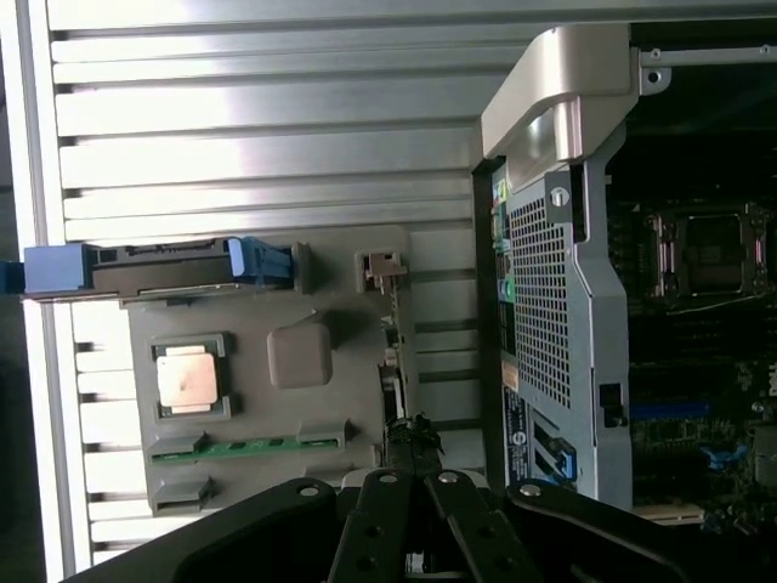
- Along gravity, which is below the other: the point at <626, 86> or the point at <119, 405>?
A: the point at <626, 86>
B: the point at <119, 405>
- B
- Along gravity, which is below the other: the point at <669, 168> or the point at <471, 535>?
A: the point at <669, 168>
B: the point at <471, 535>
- A
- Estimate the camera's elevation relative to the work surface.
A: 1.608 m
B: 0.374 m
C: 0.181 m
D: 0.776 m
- B
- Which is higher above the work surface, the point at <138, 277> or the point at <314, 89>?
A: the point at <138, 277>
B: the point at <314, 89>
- A
